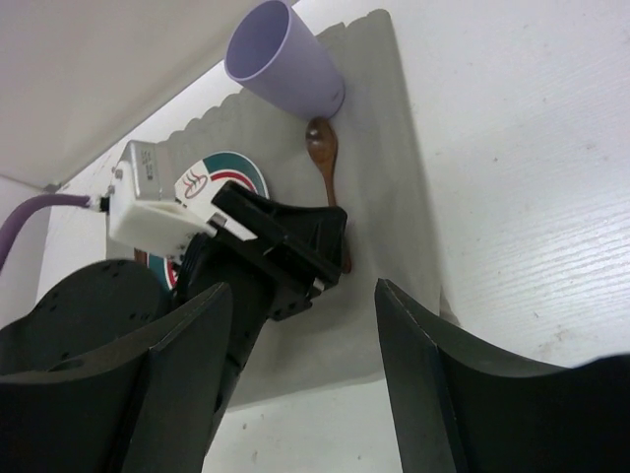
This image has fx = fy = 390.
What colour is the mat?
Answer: Grey.
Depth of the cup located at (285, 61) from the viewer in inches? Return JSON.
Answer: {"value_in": 12.4}
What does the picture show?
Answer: A black robot arm and gripper fingers are over a grey mat holding a purple cup, a wooden spoon and a partly hidden round item with a teal rim.
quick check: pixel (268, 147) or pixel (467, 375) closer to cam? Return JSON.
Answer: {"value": "pixel (467, 375)"}
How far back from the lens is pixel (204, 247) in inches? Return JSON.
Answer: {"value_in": 9.5}
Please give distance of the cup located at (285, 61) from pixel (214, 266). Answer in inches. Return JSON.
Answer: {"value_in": 7.2}
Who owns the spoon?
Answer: The photo can't tell.
